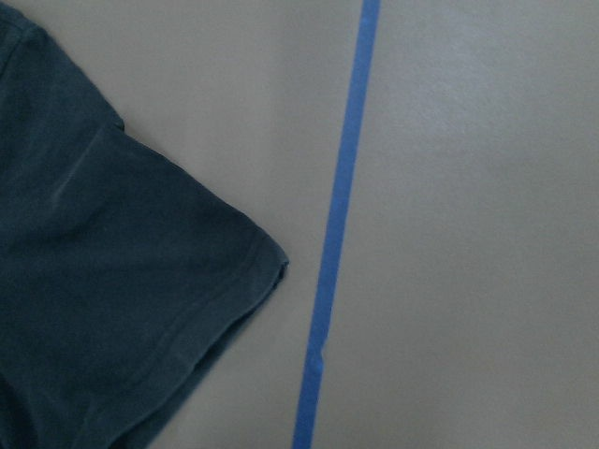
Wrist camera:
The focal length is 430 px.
**How much more distant from the viewpoint is pixel (232, 187) than pixel (515, 372)?**
1.4 inches

**Where along the depth axis is pixel (32, 422), counting from the camera?**
9.5 inches

**Could you figure out which of pixel (362, 222) and pixel (120, 60) is farther away?**
Pixel (120, 60)

